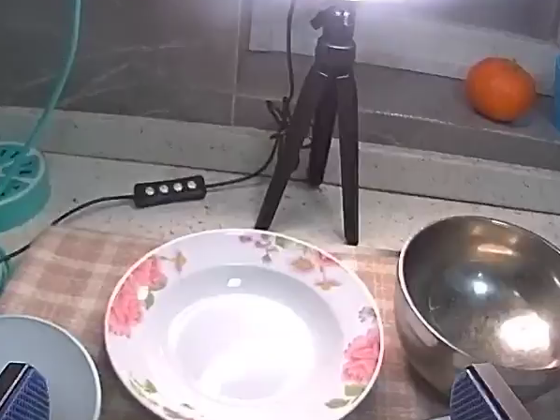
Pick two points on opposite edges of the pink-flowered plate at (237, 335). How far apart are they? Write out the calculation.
Real span: about 17.6 cm
Opposite edges: (105, 337), (380, 337)
Apparent span = 380 - 105 = 275 px
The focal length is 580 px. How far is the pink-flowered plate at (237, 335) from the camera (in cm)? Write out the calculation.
Distance from the camera = focal length * real span / apparent span = 580 * 17.6 / 275 = 37.1 cm
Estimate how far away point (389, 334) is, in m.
0.402
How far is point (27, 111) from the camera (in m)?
0.589
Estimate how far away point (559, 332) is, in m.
0.357
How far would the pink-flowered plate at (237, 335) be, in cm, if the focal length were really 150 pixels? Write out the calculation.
Distance from the camera = focal length * real span / apparent span = 150 * 17.6 / 275 = 9.6 cm
